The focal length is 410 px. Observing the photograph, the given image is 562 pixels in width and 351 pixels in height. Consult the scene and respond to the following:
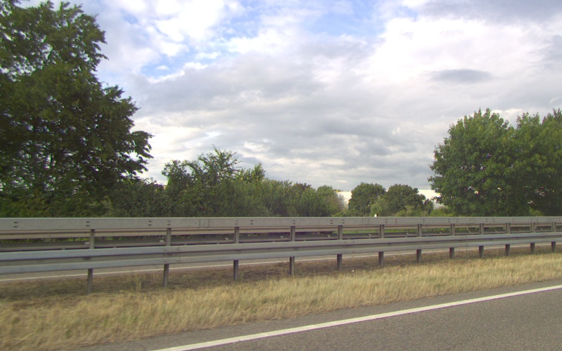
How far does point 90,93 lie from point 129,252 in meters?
11.8

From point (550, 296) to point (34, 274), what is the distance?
9040 millimetres

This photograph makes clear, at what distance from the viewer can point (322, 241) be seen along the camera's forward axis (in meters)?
8.85

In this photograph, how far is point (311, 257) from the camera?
10.5 meters

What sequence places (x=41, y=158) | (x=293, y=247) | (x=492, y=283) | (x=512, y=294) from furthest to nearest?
(x=41, y=158), (x=293, y=247), (x=492, y=283), (x=512, y=294)

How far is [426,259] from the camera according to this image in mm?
10718

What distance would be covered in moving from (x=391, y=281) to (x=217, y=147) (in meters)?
15.5

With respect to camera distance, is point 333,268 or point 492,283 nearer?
point 492,283

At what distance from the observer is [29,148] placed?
16.7 metres

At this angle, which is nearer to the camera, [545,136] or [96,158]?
[96,158]

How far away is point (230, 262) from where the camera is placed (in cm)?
959

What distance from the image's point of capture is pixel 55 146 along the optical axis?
17196 millimetres

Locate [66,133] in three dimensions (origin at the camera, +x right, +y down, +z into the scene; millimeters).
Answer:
(-8273, -1534, 16134)

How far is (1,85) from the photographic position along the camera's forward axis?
15.8 metres

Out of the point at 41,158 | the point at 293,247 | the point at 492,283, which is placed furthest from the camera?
the point at 41,158

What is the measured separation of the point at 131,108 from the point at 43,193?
16.4ft

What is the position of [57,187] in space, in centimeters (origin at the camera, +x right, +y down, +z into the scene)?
(-934, 52, 1733)

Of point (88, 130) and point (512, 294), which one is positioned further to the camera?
point (88, 130)

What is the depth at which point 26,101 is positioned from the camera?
1558cm

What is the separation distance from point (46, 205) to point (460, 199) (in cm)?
2845

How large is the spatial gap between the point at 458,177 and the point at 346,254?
23606 mm

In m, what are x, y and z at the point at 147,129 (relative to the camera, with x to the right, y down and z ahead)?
(-6.12, -1.99, 19.07)

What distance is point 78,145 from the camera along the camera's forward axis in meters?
17.9
